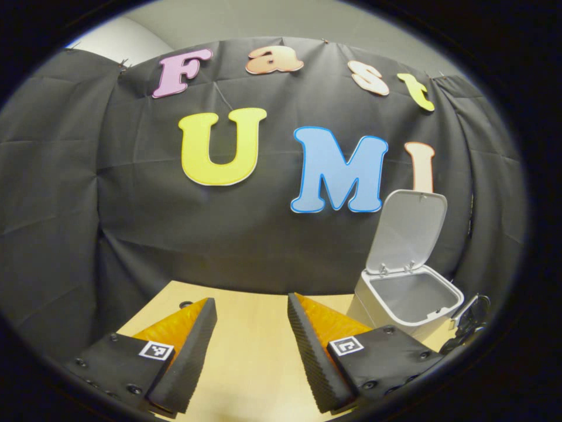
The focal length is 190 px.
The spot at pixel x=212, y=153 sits 653 mm from the camera.
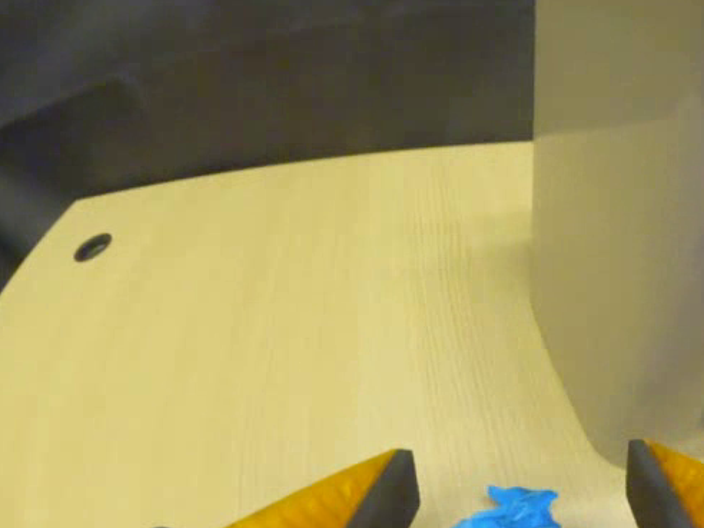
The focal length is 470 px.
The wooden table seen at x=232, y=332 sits 355 mm from the camera.
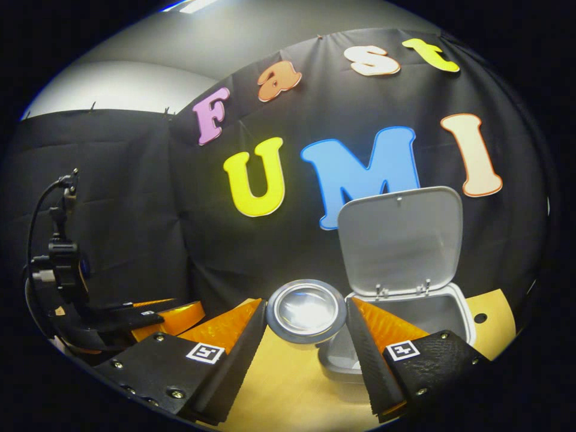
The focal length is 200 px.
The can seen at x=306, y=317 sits 119 mm from the camera.
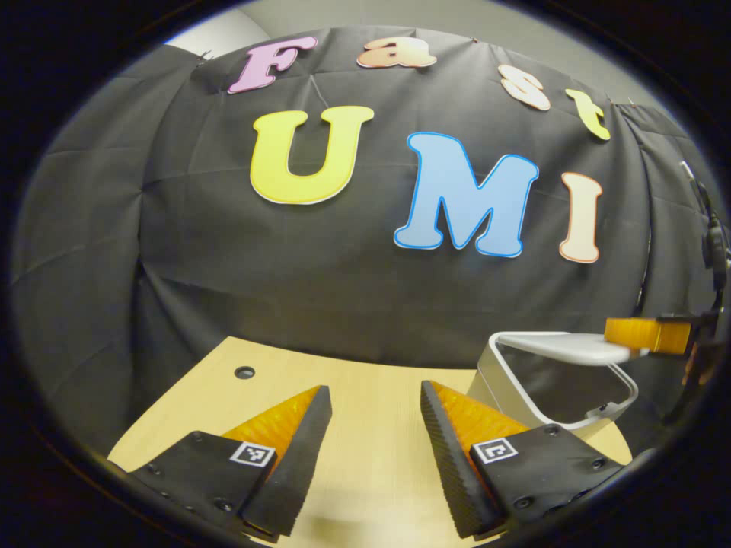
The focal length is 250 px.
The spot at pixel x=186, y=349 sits 765 mm from the camera.
